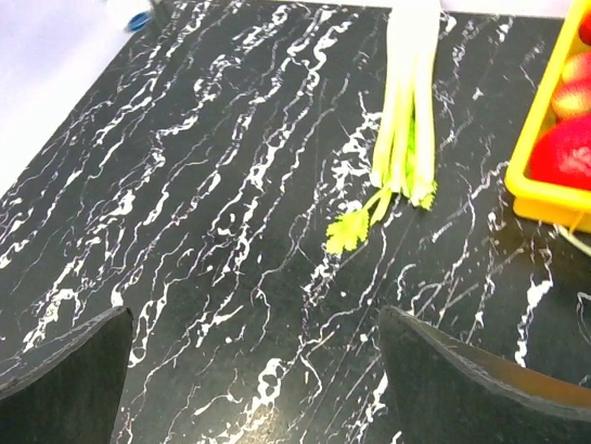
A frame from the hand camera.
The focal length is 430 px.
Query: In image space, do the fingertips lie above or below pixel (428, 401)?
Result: Above.
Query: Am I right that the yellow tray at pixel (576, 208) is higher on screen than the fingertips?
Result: Yes.
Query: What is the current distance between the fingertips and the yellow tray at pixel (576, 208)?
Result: Approximately 32.6 cm.
